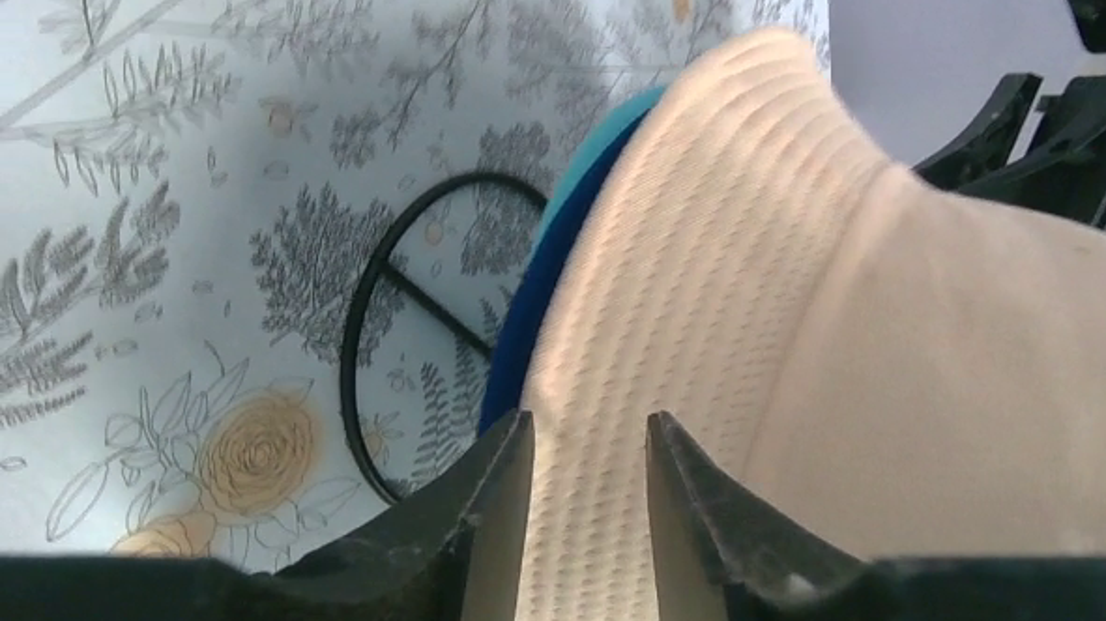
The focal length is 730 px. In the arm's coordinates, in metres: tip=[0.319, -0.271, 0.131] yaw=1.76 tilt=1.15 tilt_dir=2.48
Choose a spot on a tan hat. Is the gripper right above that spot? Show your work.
Tan hat: at (932, 373)
Spot straight below the gripper: (230, 343)
Error right in the image ≈ 0.060 m
Error up in the image ≈ 0.003 m
Image right, in the arm's axes = (cos(yaw), sin(yaw)) = (cos(1.76), sin(1.76)) = (-0.188, 0.982)
Image up, in the arm's axes = (-sin(yaw), cos(yaw)) = (-0.982, -0.188)
Move = error right × image right + error up × image up = 0.060 × (-0.188, 0.982) + 0.003 × (-0.982, -0.188) = (-0.014, 0.058) m
Target = tip + move = (0.319, -0.271) + (-0.014, 0.058) = (0.305, -0.213) m
Distance to move = √((-0.014)² + 0.058²) = 0.060 m
Lined up (within 0.02 m)? 0.060 ≥ 0.02, so no
